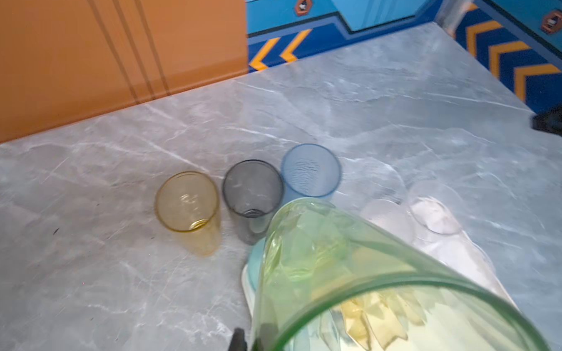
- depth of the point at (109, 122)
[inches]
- 22.9 inches
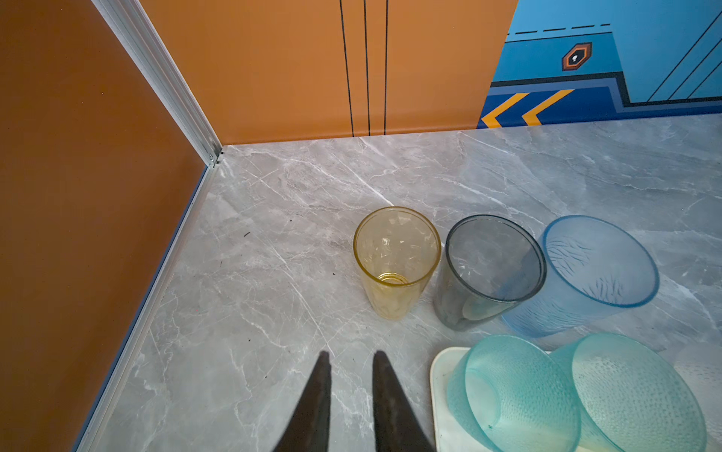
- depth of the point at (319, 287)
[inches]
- 14.8 inches
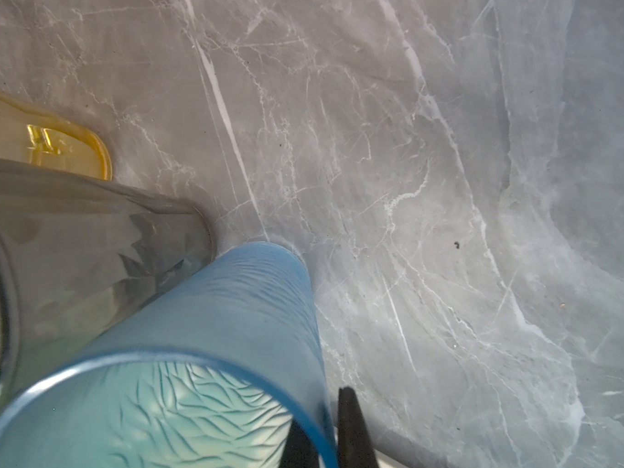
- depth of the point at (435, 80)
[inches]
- 7.5 inches
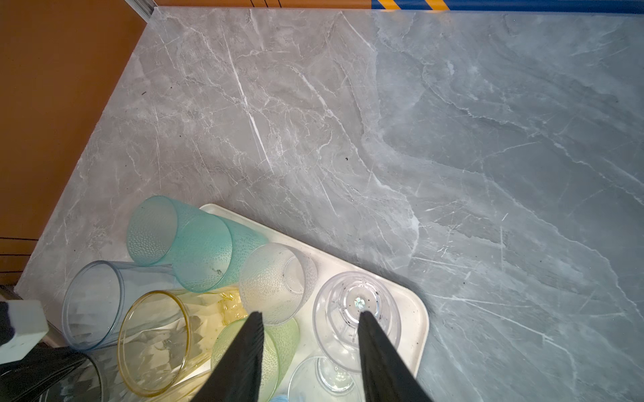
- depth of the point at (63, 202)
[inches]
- 20.0 inches
